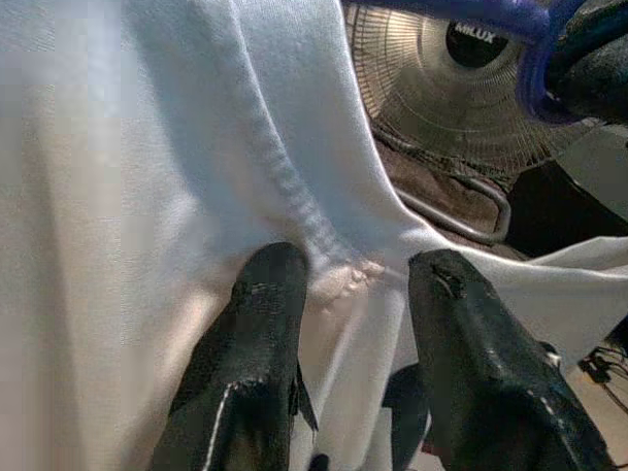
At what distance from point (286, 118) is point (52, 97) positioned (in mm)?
43

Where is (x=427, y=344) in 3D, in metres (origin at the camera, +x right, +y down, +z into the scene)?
(0.022, 0.021, 0.079)

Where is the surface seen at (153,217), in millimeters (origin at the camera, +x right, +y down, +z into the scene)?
(-33, -4, 87)

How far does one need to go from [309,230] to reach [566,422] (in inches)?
2.57

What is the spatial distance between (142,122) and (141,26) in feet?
0.06

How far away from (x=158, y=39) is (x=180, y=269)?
48 millimetres

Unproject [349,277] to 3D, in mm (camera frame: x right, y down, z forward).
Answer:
(10, 12, 114)

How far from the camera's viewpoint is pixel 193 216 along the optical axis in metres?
0.10

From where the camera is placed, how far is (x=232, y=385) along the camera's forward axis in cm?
6.0

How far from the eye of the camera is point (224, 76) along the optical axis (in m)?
0.08

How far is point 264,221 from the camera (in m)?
0.10

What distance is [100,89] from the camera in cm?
7.3

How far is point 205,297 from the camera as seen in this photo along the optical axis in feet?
0.33

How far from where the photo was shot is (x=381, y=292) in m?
0.12

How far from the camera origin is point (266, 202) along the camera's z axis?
0.326 ft

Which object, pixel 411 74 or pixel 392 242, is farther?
pixel 411 74

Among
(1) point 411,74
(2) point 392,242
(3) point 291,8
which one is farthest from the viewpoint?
(1) point 411,74

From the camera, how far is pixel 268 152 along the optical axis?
0.302 ft

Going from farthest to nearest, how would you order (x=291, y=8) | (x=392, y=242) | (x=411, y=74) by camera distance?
(x=411, y=74) > (x=392, y=242) > (x=291, y=8)

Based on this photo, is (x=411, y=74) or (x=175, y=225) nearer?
(x=175, y=225)

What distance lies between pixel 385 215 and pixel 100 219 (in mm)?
63

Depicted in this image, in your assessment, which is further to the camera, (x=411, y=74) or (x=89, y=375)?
(x=411, y=74)

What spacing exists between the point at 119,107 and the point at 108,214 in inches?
0.79
